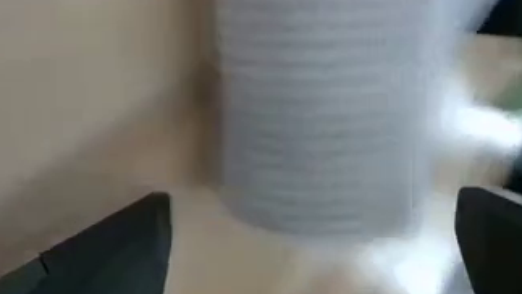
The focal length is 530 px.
Sideways adjustment for the roll @ [322, 36] in centimeters? Use signs: + is left.
Answer: -0.1
